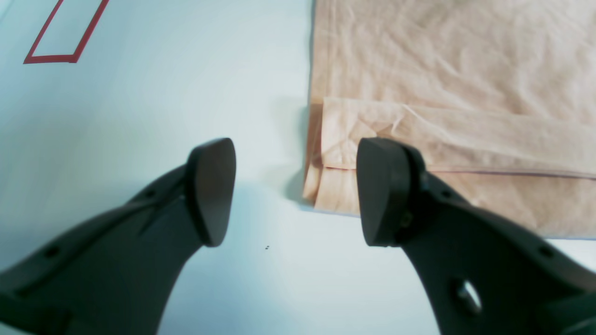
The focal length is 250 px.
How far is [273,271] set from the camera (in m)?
0.18

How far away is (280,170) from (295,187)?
0.064 feet

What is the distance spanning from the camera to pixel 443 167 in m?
0.19

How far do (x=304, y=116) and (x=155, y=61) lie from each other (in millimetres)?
177

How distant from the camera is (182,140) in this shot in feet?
0.76

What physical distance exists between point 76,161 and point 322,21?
10.70 inches

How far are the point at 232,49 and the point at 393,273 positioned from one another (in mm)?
252

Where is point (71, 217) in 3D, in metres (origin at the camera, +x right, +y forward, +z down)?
(-0.196, 0.211, 0.040)

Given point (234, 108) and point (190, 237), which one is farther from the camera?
point (234, 108)

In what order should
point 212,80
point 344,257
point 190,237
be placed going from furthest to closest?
point 212,80
point 344,257
point 190,237

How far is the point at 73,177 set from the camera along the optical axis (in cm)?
22.4

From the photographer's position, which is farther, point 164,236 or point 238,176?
point 238,176

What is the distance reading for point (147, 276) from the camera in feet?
0.23

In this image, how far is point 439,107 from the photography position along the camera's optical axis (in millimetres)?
210

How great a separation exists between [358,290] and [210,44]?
0.27m

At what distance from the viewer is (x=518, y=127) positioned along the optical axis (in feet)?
0.64

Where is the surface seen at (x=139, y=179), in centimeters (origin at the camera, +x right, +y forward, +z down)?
(-14.2, 21.9, 0.8)

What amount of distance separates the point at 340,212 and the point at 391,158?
4.50 inches

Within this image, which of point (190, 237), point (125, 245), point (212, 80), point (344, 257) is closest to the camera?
point (125, 245)

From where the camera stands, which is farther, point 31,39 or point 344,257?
point 31,39

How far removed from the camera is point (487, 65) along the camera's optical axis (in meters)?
0.22

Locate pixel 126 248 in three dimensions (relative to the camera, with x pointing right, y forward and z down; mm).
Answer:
(-43, 62, 19)

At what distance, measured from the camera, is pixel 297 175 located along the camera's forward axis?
0.20 m
